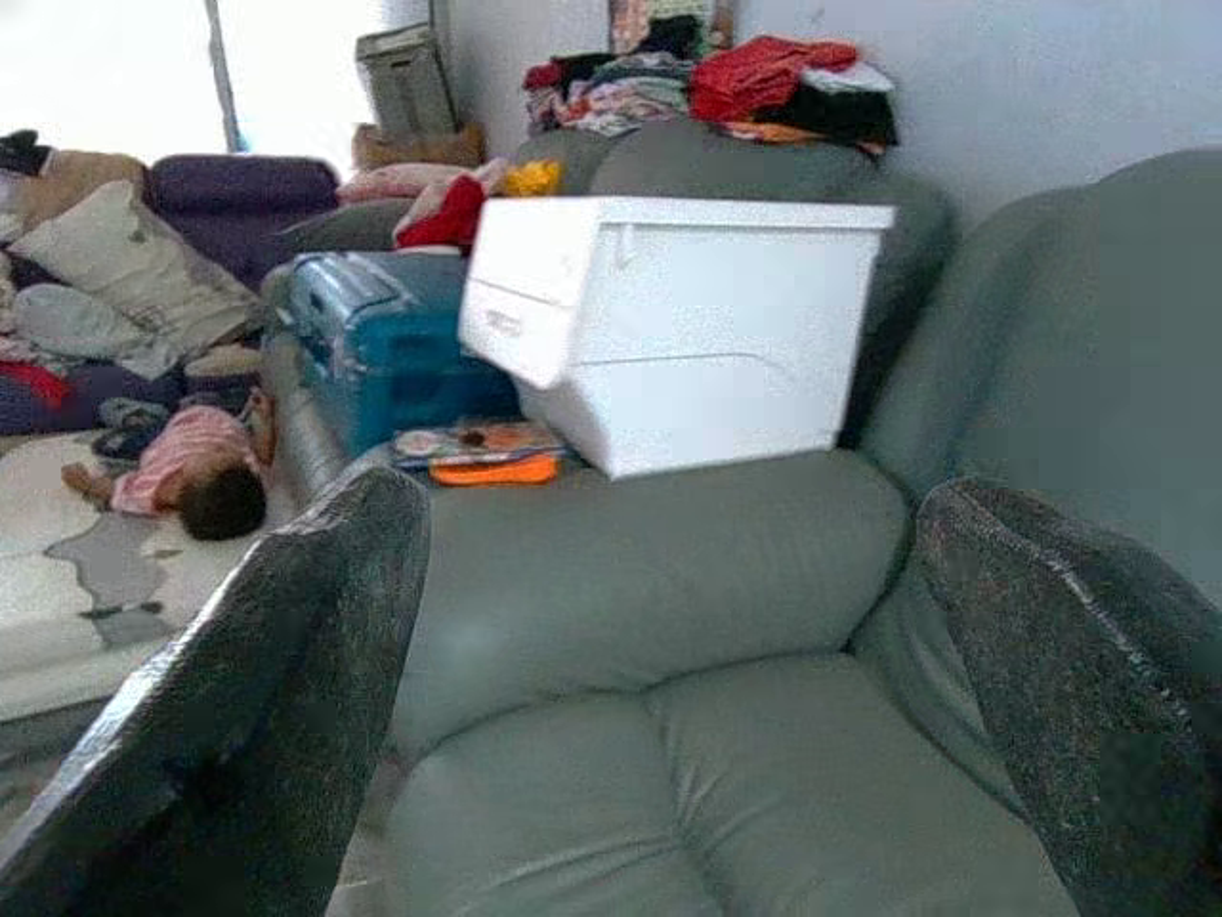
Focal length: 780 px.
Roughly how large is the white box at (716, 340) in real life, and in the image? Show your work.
Real size ≈ 48.5 cm
Edge pixels: (458, 332), (859, 345)
Size in pixels = √((859 - 458)² + (345 - 332)²) = 401 px
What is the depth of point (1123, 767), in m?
0.07
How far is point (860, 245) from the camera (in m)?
0.86
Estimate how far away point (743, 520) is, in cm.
80.1
